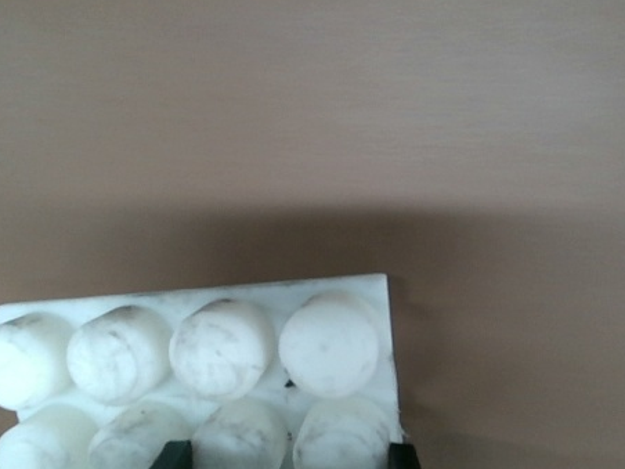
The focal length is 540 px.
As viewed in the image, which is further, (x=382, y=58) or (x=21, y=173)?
(x=21, y=173)

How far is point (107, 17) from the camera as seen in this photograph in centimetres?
15.9

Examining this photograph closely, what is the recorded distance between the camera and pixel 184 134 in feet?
0.522

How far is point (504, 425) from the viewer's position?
154 millimetres

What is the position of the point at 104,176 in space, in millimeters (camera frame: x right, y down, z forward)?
(-63, -17, 165)

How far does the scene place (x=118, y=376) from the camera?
0.144 m

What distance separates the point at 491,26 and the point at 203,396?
0.124 meters

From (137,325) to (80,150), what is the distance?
58mm

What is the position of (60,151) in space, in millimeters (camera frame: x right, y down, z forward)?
(-77, -25, 166)

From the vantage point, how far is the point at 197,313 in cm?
14.0

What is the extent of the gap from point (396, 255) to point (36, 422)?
4.57 inches

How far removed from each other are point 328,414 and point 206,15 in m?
0.115

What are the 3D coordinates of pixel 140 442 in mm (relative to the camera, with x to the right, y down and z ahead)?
(-48, 58, 148)

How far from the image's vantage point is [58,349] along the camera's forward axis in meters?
0.155

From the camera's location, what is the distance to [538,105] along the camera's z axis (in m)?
0.143

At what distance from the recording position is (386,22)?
5.77 inches

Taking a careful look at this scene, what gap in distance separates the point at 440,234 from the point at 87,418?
120 millimetres

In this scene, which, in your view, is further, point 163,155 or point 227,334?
point 163,155

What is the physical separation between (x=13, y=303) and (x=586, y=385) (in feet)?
0.567

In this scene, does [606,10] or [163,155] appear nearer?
[606,10]

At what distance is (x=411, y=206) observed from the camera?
0.151 m
